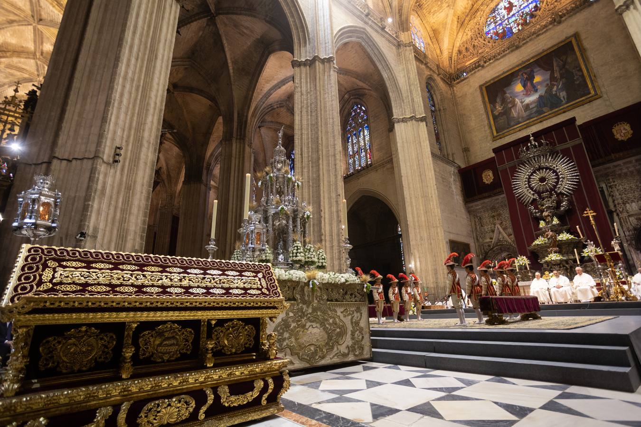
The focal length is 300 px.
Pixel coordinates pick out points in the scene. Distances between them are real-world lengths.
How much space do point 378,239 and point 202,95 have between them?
13.2m

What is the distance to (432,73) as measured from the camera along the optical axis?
18.1 metres

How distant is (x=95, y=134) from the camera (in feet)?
15.7

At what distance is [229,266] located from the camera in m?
2.62

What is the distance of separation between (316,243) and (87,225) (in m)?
5.08

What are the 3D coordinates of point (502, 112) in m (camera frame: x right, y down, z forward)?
(10.08, -5.63, 16.58)

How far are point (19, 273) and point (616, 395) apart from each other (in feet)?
13.6

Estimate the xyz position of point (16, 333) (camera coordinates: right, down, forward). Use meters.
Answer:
(-1.55, 0.61, 1.52)

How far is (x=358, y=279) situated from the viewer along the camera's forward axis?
4.78 meters

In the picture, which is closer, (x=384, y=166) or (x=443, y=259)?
(x=443, y=259)

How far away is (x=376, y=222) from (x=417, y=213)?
6.80 m

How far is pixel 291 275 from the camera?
3932 mm

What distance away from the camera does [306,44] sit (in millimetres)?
10391

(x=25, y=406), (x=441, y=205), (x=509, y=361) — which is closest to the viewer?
(x=25, y=406)

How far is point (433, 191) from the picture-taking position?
13258 millimetres

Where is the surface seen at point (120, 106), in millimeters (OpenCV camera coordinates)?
(-3382, -1814, 5059)

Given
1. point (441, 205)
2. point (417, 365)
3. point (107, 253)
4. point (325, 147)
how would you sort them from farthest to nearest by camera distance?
point (441, 205), point (325, 147), point (417, 365), point (107, 253)

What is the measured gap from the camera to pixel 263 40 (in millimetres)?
13820

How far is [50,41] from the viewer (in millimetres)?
14719

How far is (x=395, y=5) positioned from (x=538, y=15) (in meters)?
7.72

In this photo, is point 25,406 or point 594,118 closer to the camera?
point 25,406

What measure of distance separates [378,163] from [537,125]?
8.05 metres

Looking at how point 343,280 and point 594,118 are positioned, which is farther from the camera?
point 594,118
